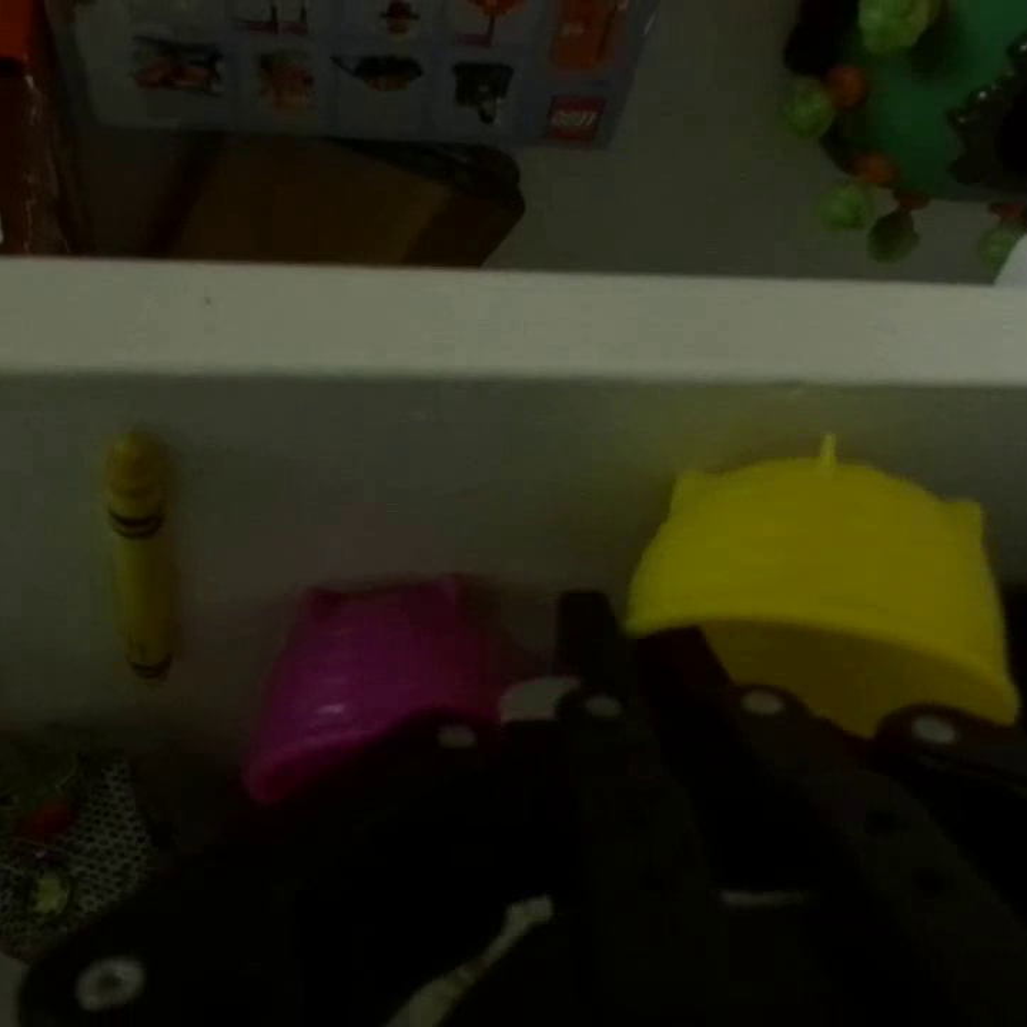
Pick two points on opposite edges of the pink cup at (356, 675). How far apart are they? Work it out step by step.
Physical size ≈ 4.7 cm
Endpoints: (266, 705), (491, 632)
Apparent size = √((491 - 266)² + (705 - 632)²) = 237 px
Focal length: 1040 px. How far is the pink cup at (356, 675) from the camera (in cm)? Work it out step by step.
Depth = focal length × physical size / apparent size = 1040 × 4.7 / 237 = 20.6 cm
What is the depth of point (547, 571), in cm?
21.2
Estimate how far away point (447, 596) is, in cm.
21.1
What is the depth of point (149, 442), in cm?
16.2
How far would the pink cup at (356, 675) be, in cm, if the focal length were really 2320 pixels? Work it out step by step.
Depth = focal length × physical size / apparent size = 2320 × 4.7 / 237 = 46.0 cm
